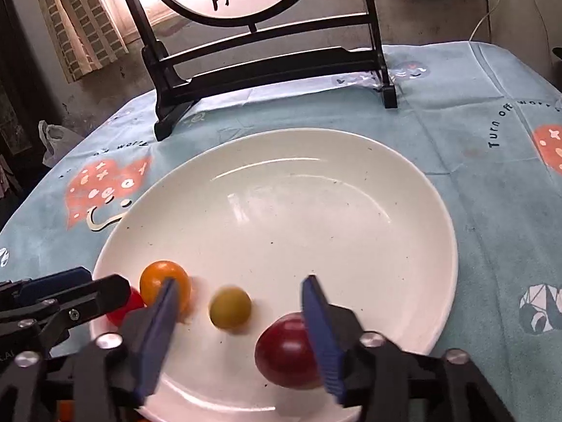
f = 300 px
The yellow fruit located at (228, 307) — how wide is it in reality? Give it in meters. Looks like 0.025 meters.
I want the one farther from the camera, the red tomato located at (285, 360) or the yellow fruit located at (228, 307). I think the yellow fruit.
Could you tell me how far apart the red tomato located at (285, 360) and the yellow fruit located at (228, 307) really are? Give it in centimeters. 5.8 centimeters or so.
